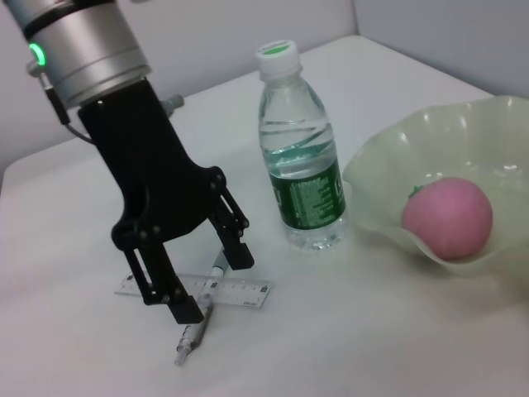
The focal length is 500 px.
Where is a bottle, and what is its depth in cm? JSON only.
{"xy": [302, 165], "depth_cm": 39.1}
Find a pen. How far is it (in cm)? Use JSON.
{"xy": [195, 332], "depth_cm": 39.0}
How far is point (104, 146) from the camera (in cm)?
28.9
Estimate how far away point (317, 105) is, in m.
0.39
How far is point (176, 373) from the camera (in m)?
0.38
